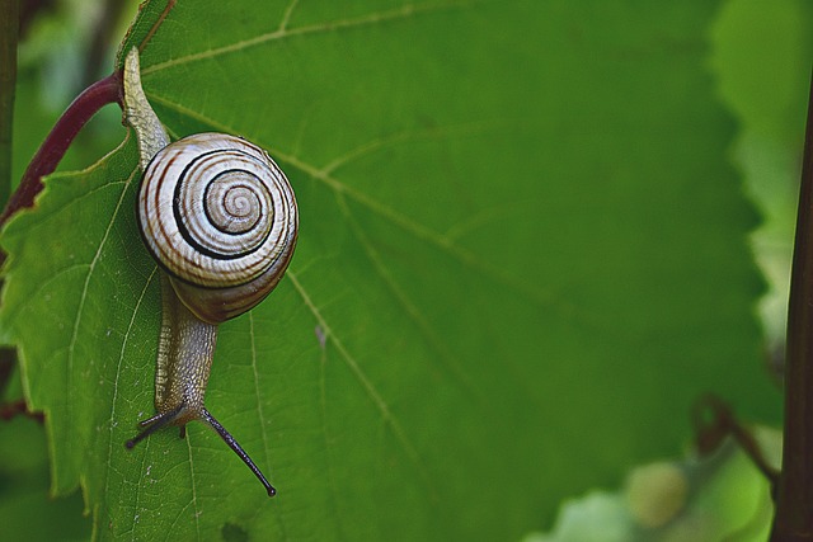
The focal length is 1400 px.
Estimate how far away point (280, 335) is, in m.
0.170
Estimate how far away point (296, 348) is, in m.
0.172
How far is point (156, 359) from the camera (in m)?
0.159
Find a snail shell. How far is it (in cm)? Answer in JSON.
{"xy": [219, 222], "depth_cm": 16.0}
